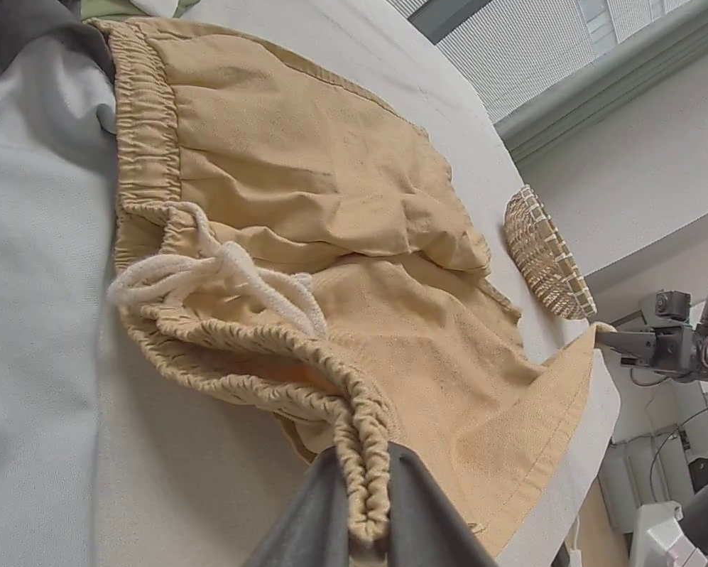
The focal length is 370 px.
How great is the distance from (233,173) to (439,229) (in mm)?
198

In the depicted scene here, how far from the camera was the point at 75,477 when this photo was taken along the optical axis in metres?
0.100

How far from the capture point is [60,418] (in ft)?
0.345

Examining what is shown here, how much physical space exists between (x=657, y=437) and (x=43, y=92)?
281.1 centimetres

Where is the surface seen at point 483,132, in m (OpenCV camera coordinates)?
(0.390, -0.450, 1.014)

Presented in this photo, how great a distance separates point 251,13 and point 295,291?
337mm

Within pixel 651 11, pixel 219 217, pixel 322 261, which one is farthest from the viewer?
pixel 651 11

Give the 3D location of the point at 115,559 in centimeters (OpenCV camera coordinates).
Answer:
(-8.6, 10.1, 10.1)

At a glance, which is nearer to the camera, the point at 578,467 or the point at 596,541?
the point at 578,467

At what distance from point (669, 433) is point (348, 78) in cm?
264.4

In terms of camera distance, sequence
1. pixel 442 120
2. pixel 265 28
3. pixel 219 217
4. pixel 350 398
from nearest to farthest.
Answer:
pixel 350 398
pixel 219 217
pixel 265 28
pixel 442 120

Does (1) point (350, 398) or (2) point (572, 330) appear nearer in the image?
(1) point (350, 398)

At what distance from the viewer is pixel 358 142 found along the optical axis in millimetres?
351

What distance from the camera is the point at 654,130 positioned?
1.551 m

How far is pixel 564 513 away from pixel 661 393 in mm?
2380

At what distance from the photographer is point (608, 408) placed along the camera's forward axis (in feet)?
2.644

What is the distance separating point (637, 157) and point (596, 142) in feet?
0.802

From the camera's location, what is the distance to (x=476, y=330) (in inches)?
13.28

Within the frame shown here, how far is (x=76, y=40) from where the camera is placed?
13.0 cm

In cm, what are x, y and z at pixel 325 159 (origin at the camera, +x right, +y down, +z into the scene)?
(-1.9, -8.1, 23.3)

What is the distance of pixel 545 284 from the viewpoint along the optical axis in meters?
0.568

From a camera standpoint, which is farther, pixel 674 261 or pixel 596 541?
pixel 674 261

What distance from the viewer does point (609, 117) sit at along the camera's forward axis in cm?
170.0
